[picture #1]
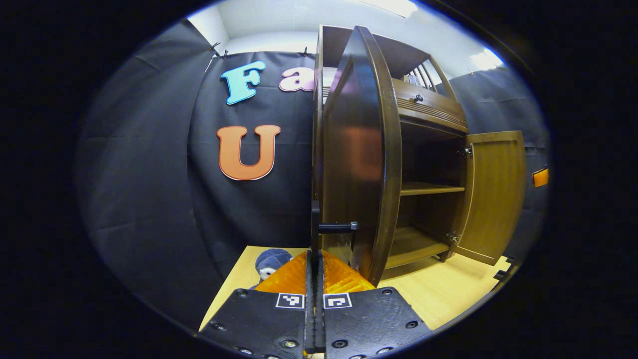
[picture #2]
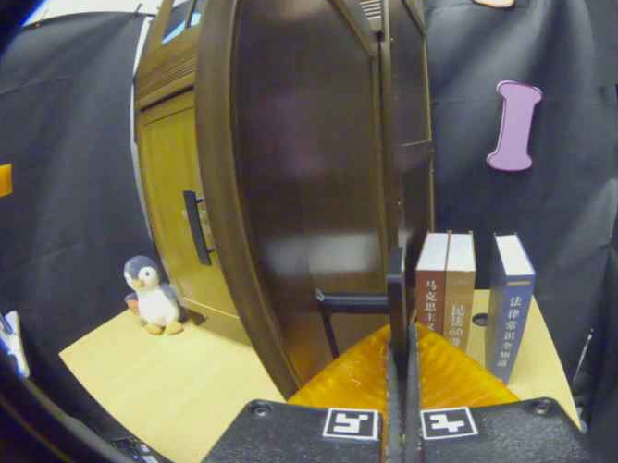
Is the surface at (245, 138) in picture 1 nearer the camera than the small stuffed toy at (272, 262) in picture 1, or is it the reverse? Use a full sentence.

Of the surface at (245, 138) in picture 1 and the small stuffed toy at (272, 262) in picture 1, the lower depth value goes to the small stuffed toy at (272, 262) in picture 1.

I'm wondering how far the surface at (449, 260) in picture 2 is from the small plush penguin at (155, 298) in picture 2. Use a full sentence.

The small plush penguin at (155, 298) in picture 2 and the surface at (449, 260) in picture 2 sit about 73.2 cm from each other.

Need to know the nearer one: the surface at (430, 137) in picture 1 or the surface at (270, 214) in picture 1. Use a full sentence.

Between the surface at (430, 137) in picture 1 and the surface at (270, 214) in picture 1, the one more in the foreground is the surface at (430, 137) in picture 1.

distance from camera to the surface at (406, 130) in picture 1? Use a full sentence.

Seen from the camera, the surface at (406, 130) in picture 1 lies at a depth of 43.3 cm.

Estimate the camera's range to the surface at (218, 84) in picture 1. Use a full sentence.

Measured from the camera, the surface at (218, 84) in picture 1 is 62.2 cm away.

